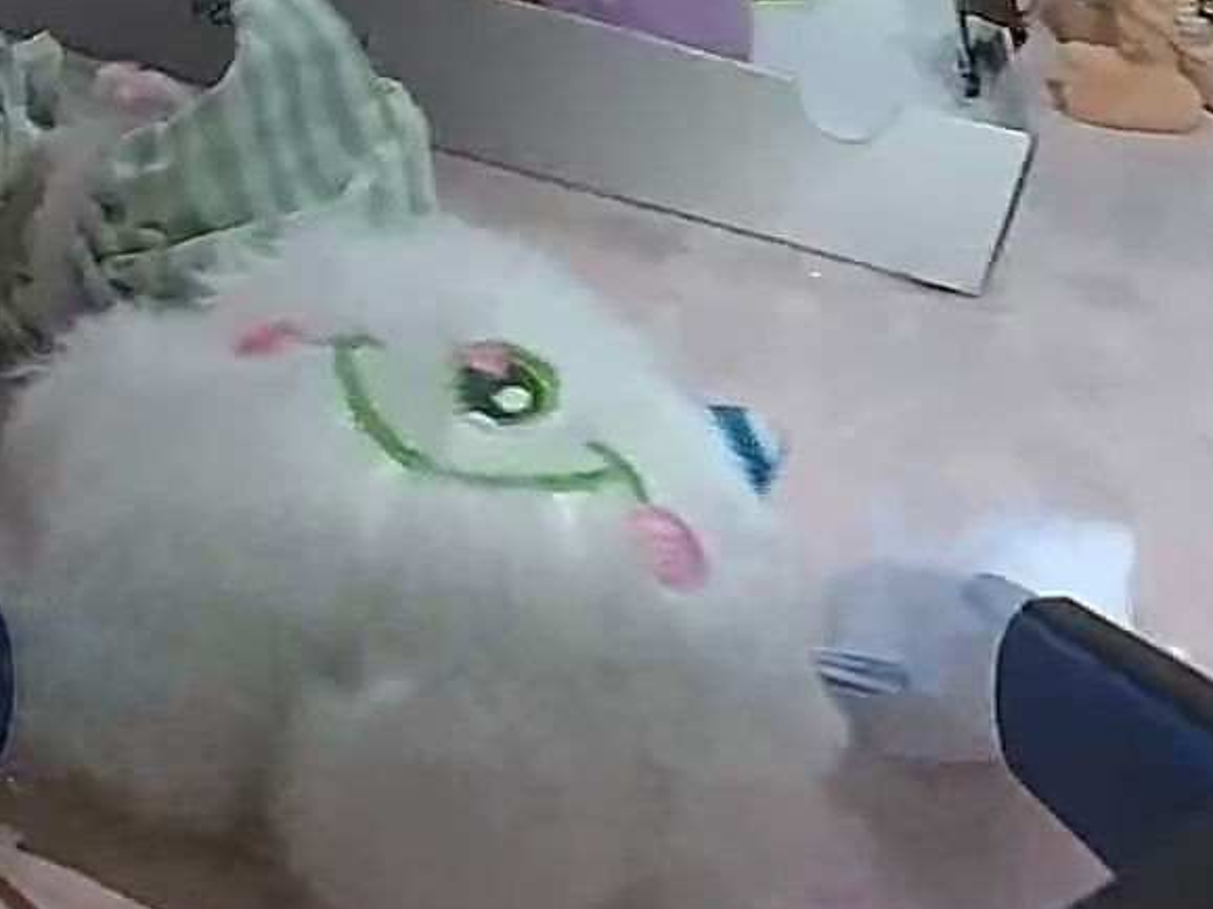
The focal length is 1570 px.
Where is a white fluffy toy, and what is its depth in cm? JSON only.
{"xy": [422, 512], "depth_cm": 14.3}
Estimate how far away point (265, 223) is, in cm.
19.3
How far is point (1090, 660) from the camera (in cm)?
12.2
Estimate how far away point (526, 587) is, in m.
0.139
